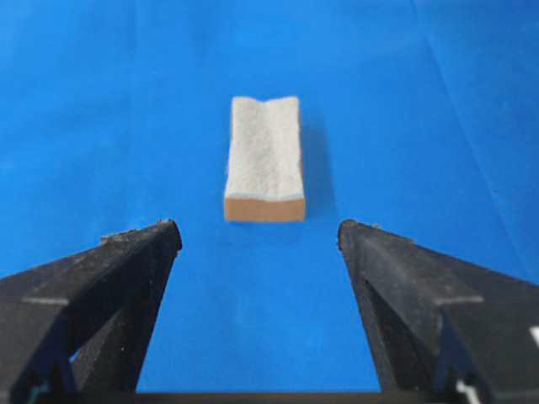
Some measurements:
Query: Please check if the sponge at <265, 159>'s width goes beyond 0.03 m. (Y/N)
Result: Y
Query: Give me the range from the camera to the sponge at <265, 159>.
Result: 0.407 m
